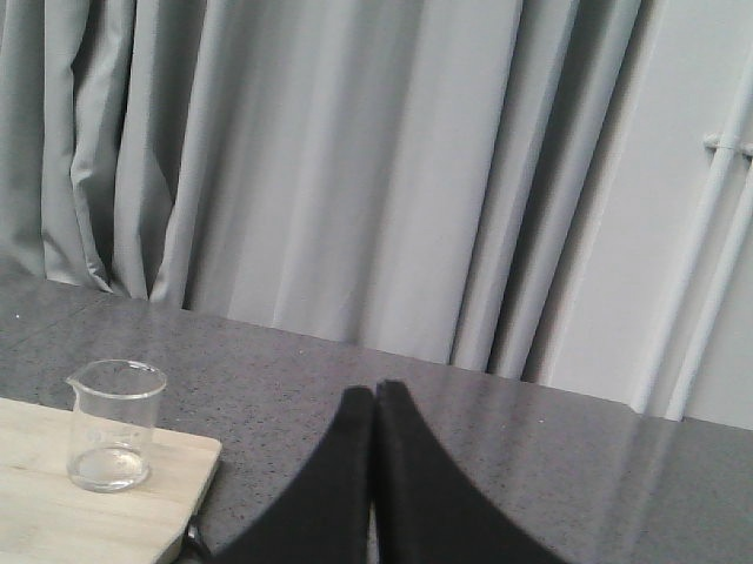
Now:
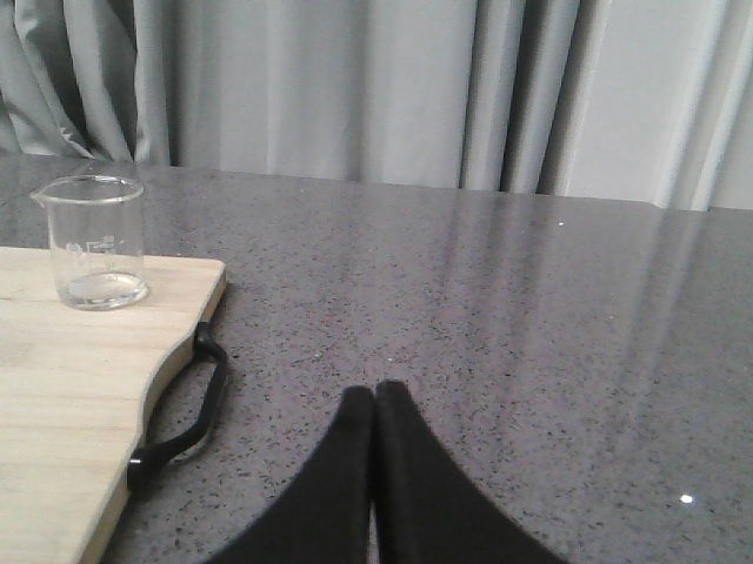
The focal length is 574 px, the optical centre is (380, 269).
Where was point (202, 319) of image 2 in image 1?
[194, 511]
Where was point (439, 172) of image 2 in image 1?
[432, 344]
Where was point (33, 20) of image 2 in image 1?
[88, 170]
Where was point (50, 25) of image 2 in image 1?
[102, 176]
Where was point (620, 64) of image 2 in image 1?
[605, 276]
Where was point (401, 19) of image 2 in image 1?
[414, 212]
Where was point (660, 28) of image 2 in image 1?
[642, 252]
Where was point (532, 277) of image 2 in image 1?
[509, 486]
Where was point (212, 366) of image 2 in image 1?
[196, 562]
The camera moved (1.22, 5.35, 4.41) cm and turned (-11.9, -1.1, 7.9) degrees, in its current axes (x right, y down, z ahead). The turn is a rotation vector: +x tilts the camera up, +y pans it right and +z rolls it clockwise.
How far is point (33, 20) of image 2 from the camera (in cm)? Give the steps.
Match in image 1: (88, 170)
Lens distortion: small
With the camera's turn undone = (88, 170) rotated by (11.9, 1.1, -7.9) degrees = (67, 86)
Shift in y = 86 - 20 = 66 px
Pixels from centre = 86 - 269 = -183 px
Depth = (focal length × move down - pixels from centre × move ahead) / shift = (574 × 5.35 - (-183) × 4.41) / 66 = (3070.9 - (-807.03)) / 66 = 3877.93 / 66 = 58.8 cm
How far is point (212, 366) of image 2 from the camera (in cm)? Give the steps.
Match in image 1: (196, 562)
Lens distortion: small
With the camera's turn undone = (196, 562) rotated by (11.9, 1.1, -7.9) degrees = (253, 443)
Shift in y = 443 - 366 = 77 px
Pixels from centre = 443 - 269 = 174 px
Depth = (focal length × move down - pixels from centre × move ahead) / shift = (574 × 5.35 - 174 × 4.41) / 77 = (3070.9 - 767.34) / 77 = 2303.56 / 77 = 29.9 cm
